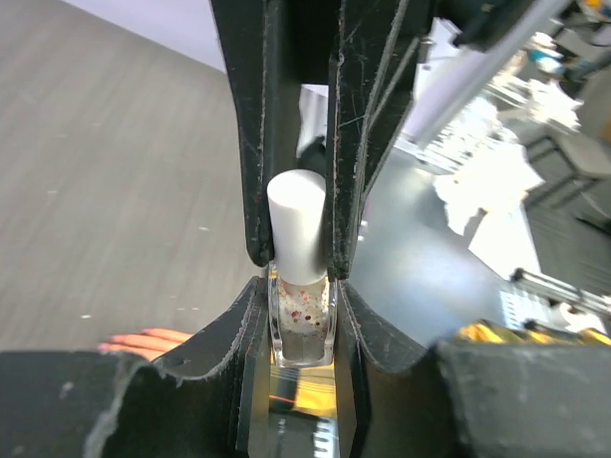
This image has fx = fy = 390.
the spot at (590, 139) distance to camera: 97 in.
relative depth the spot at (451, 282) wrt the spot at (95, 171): 7 in.
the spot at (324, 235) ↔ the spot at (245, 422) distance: 2 in.
